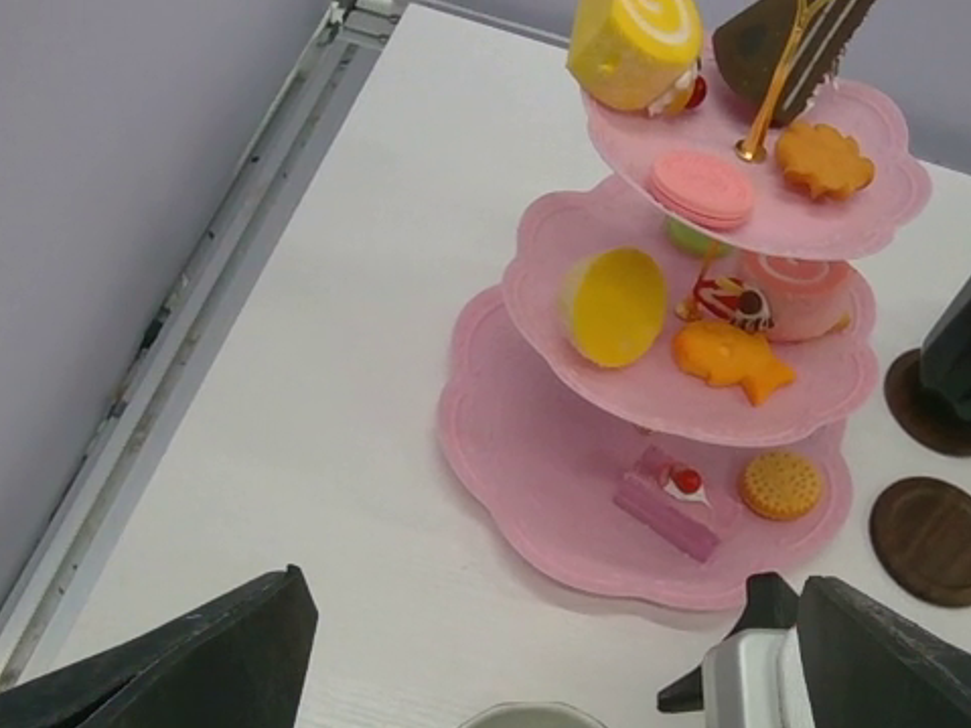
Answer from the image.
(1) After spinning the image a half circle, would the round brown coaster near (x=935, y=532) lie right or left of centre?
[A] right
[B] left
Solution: [B] left
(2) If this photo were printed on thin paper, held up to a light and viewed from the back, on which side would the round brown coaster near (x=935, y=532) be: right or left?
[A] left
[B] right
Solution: [A] left
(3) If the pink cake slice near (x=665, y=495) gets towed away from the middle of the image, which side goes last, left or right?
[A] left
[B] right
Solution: [A] left
